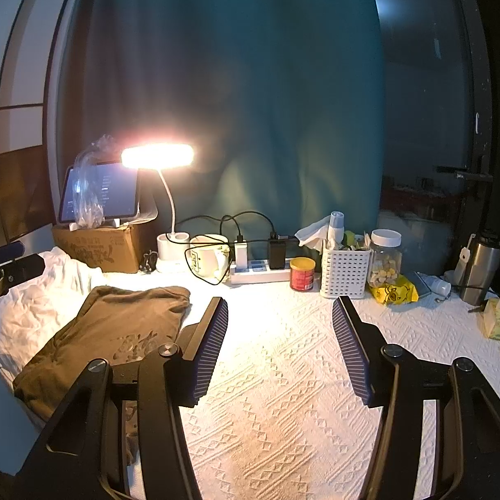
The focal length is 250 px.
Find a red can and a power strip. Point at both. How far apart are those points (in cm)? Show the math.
Red can: pixel (303, 275), depth ≈ 53.6 cm
Power strip: pixel (259, 273), depth ≈ 57.5 cm
Difference in the image plane ≈ 9.7 cm
Depth difference = 57.5 - 53.6 = 3.9 cm
Total distance = sqrt(difference in the image plane^2 + depth difference^2) = sqrt(9.7^2 + 3.9^2) = 10.5 cm
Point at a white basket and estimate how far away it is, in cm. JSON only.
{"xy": [345, 273], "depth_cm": 50.0}
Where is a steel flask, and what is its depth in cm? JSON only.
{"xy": [480, 267], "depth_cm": 41.6}
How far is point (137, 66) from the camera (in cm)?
46.8
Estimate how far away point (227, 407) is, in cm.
27.6
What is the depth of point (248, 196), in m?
0.562
